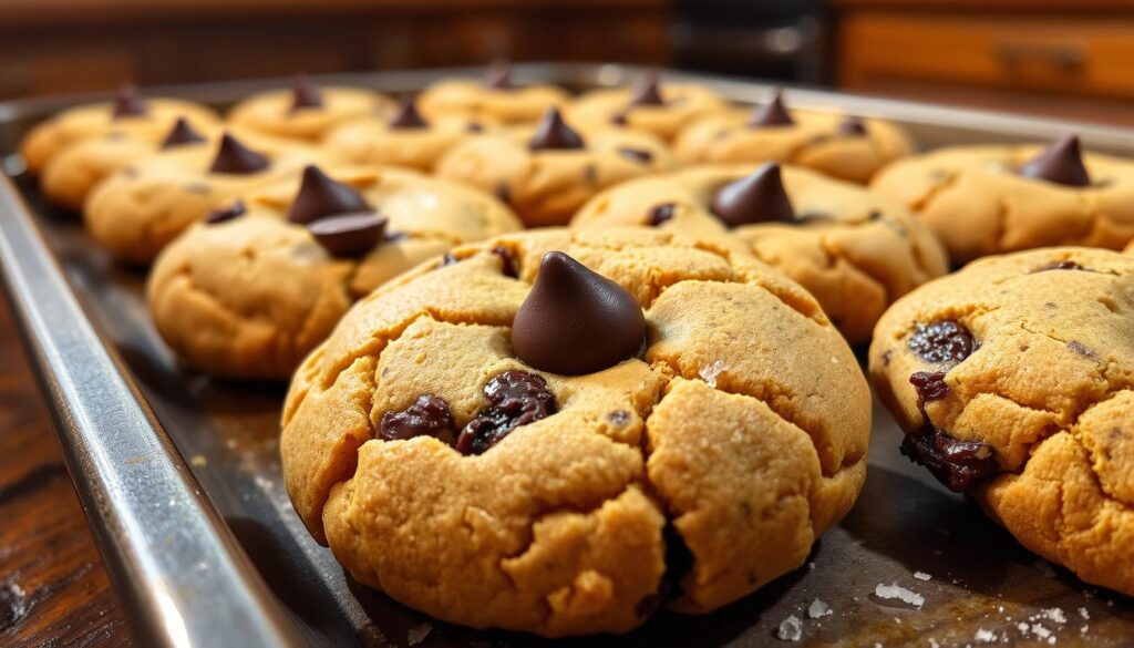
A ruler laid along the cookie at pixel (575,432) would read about 7 cm.
